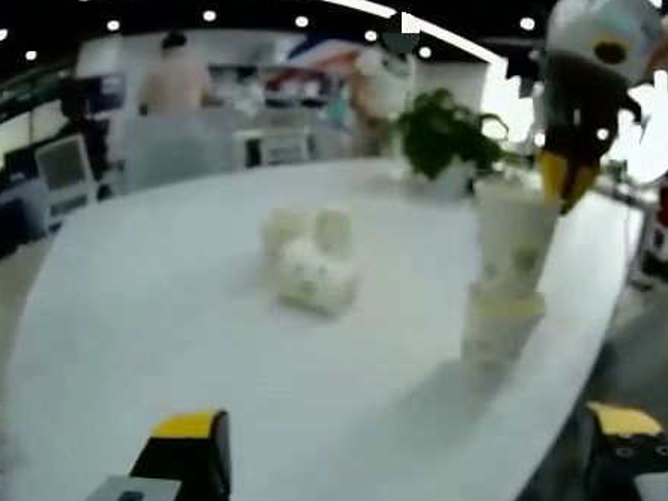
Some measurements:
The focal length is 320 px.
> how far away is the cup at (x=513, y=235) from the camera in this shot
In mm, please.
196 mm.
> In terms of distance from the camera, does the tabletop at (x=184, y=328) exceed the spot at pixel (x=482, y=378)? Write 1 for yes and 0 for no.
1
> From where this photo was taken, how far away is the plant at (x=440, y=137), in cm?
78.5 cm.
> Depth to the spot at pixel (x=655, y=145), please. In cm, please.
229.3 cm.
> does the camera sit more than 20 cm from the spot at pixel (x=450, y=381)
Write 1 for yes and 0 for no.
1
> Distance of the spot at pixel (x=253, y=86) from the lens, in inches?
181.8 in.
